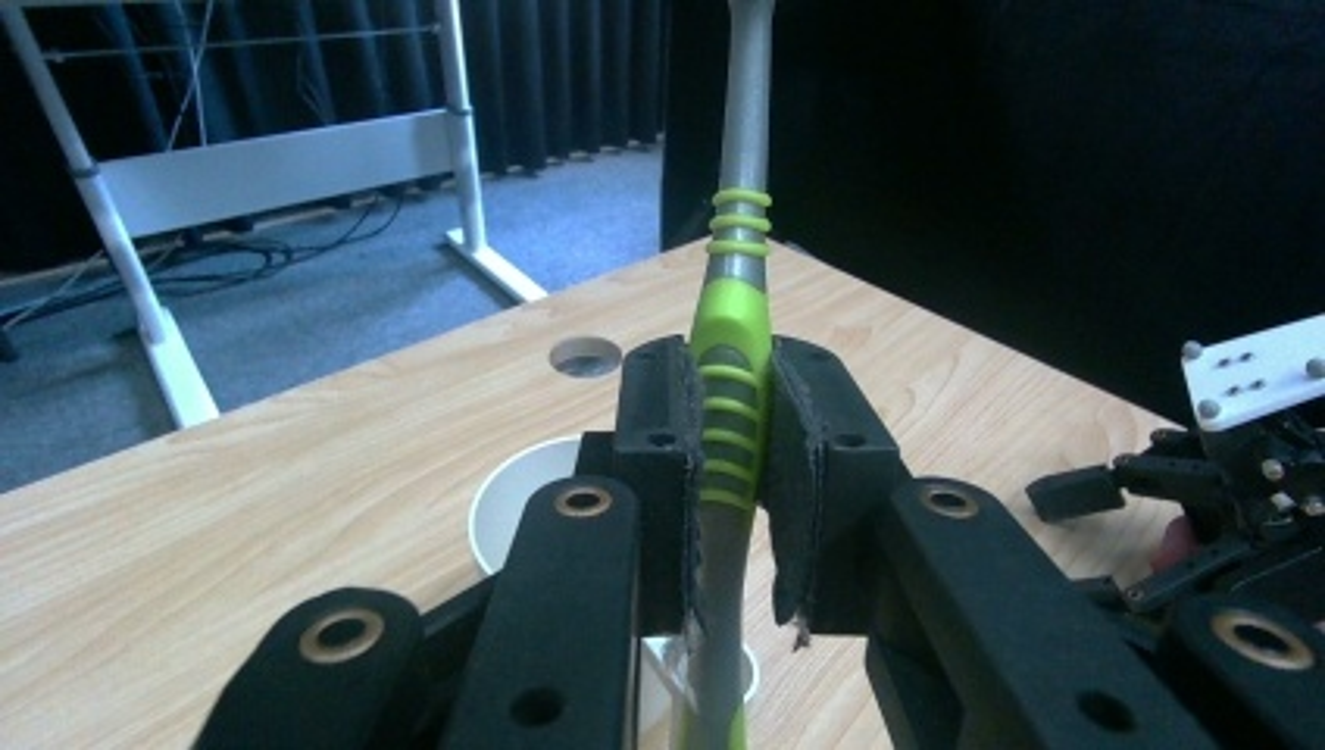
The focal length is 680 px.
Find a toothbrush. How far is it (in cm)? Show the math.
Location: (729, 423)
Endpoints: (697, 374), (772, 376)
Apparent size = sqrt((772 - 697)^2 + (376 - 374)^2) = 75 px
Actual size ≈ 1.1 cm
Depth = focal length * actual size / apparent size = 680 * 1.1 / 75 = 10.0 cm
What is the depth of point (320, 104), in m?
1.655
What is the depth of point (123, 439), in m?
1.190
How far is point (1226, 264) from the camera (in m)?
0.828
